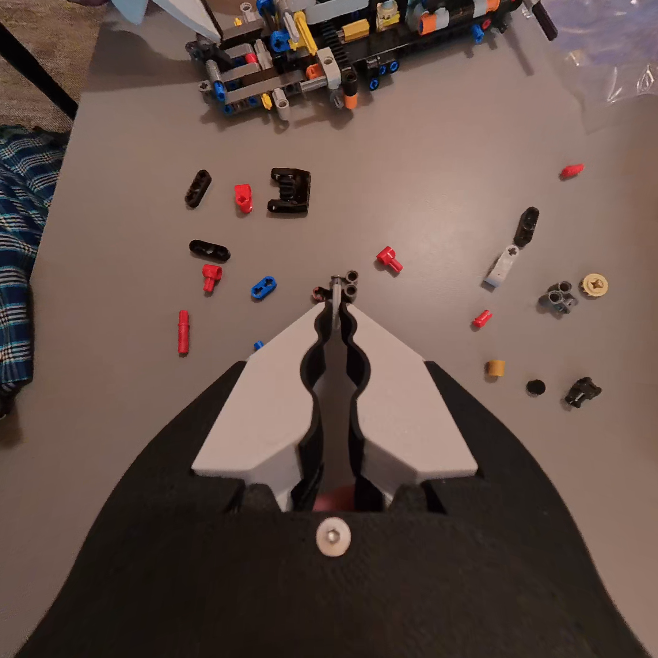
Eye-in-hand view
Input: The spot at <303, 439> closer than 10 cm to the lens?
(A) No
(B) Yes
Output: B
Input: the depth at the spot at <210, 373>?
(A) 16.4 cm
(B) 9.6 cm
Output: A
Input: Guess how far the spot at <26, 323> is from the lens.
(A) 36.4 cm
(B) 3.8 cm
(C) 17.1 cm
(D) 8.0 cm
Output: C
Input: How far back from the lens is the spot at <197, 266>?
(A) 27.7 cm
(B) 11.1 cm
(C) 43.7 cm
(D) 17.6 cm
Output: D
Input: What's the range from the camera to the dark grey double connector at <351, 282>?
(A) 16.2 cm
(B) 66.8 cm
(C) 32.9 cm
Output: A
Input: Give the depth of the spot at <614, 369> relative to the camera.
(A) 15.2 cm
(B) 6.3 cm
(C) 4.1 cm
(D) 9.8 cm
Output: A
